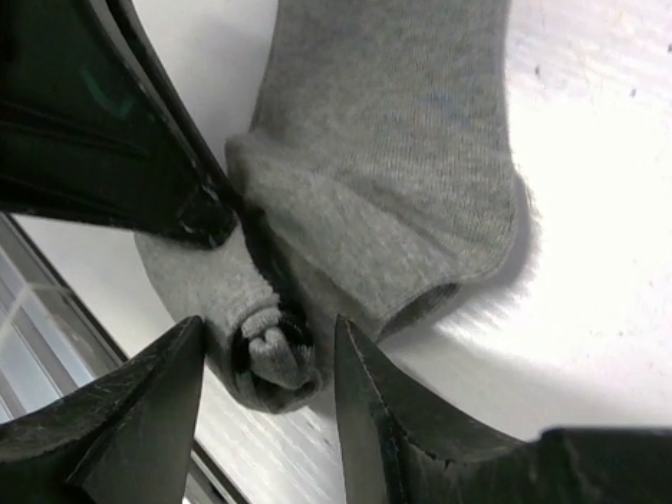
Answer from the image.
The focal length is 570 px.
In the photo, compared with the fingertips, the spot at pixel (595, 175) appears higher.
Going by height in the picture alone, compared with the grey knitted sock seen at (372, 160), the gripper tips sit lower.
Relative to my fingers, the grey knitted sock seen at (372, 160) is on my right.
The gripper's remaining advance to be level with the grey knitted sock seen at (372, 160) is 4.7cm.
